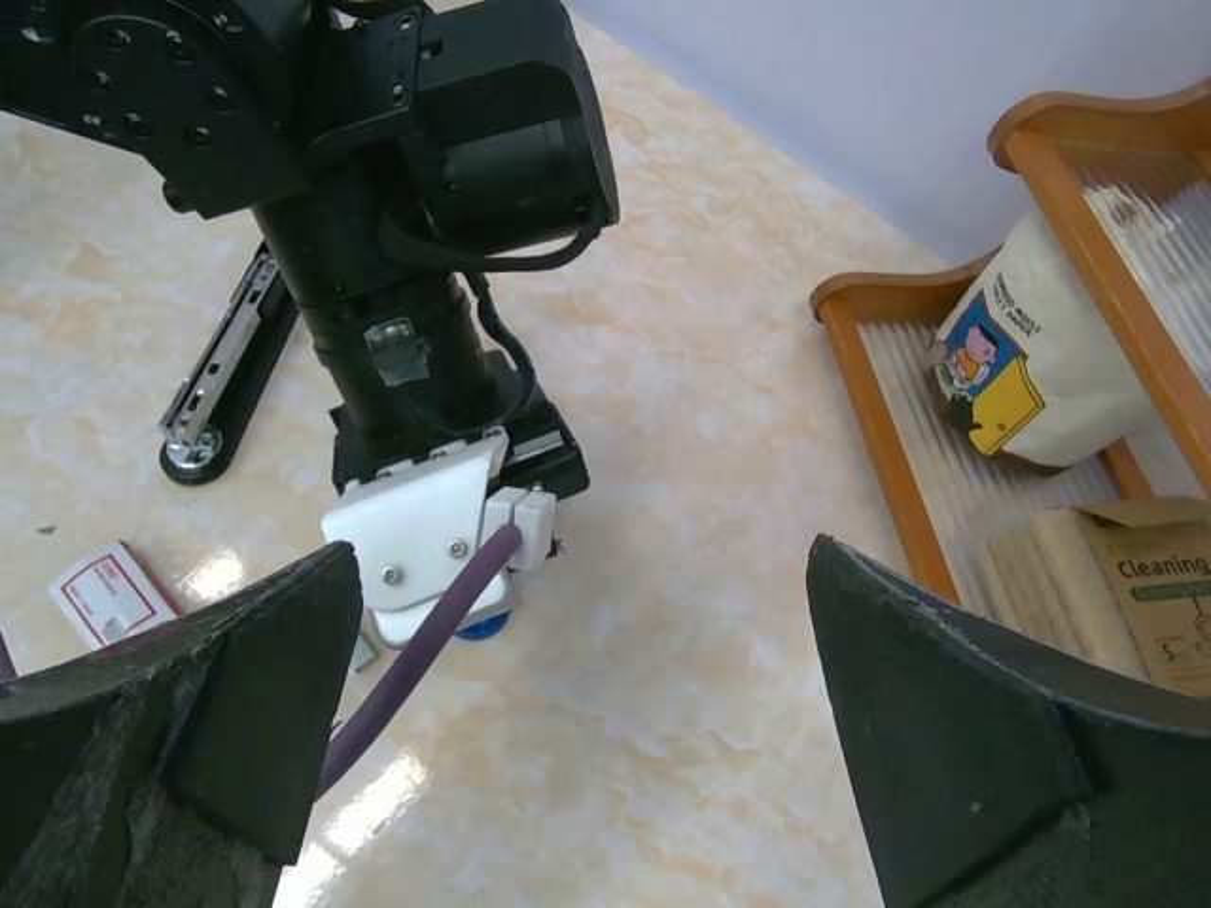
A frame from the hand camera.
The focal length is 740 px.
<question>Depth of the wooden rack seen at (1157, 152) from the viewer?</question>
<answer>~40.0 centimetres.</answer>
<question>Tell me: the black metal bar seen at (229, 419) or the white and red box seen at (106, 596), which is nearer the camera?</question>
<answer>The white and red box.</answer>
